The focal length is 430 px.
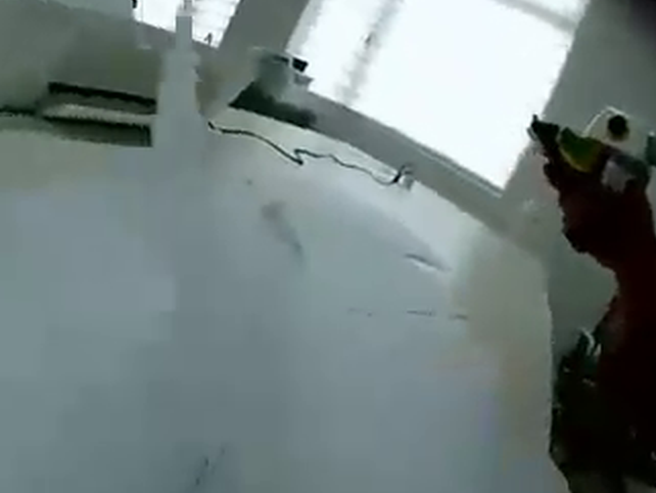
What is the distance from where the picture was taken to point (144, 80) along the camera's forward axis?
56.5 centimetres

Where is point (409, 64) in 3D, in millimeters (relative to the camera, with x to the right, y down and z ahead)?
(535, -1152, 2522)

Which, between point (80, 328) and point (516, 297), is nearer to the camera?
point (80, 328)

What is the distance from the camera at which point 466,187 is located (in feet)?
7.85

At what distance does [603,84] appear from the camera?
1.97m

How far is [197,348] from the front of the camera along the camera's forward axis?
0.20 meters

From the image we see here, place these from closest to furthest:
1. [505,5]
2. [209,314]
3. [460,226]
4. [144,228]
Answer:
[209,314] → [144,228] → [460,226] → [505,5]

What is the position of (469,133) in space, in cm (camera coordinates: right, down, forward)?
(83.2, -67.2, 238.3)

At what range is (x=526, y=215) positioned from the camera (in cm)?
224.0

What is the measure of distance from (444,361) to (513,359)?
138 millimetres

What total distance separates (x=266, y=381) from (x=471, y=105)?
2515 millimetres

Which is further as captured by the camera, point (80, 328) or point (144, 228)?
point (144, 228)

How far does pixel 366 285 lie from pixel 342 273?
0.081 ft

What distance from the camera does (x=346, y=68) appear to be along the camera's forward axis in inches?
107.01

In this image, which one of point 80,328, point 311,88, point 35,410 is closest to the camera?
point 35,410

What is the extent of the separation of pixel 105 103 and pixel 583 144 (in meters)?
0.59

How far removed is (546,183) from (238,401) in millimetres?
2409

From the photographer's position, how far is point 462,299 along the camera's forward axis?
0.51 metres

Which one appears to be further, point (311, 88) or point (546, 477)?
point (311, 88)

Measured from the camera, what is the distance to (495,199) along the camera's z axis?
2320 mm

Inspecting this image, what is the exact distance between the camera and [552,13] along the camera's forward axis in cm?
206.0

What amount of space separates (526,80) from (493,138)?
1.372 ft

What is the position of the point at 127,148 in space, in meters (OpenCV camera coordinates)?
(-0.229, -0.122, 0.459)
